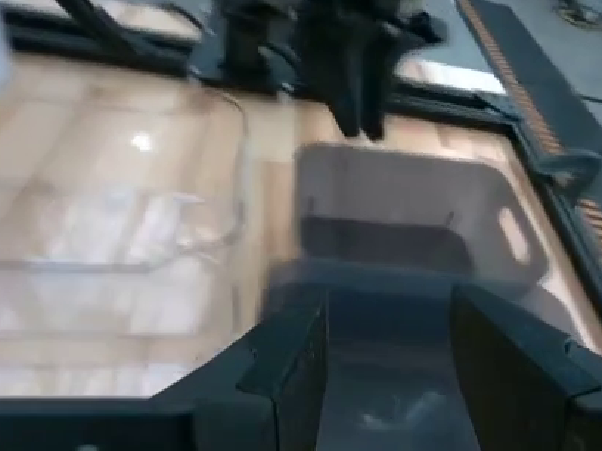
I'd like the distance from the camera to the surface at (394, 72).
=> 33.5 centimetres
I need to know: is the surface at (551, 50) nearer the camera than the surface at (393, 198) is?
=> Nope
Estimate how far from the lens the surface at (548, 414) is.
=> 6.2 centimetres
distance from the surface at (551, 50) to the surface at (359, 8)?
=> 339.1 centimetres
